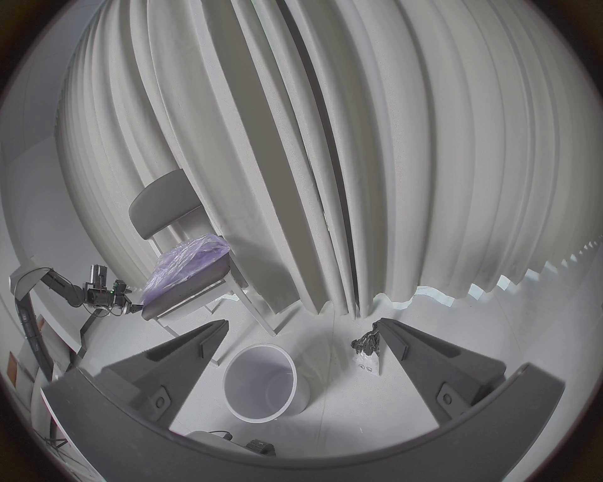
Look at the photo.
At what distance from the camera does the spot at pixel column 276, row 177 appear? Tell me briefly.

It's 0.430 metres away.

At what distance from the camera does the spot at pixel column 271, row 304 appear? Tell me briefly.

It's 0.741 metres away.

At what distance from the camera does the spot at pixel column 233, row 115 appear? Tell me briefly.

It's 0.327 metres away.

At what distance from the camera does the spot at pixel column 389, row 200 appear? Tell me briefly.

It's 0.439 metres away.

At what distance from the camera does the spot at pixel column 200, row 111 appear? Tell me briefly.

It's 0.357 metres away.

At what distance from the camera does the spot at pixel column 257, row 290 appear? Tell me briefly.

It's 0.687 metres away.

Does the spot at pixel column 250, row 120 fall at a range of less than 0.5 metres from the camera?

Yep.

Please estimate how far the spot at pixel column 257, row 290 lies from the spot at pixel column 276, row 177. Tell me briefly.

0.487 metres or so.

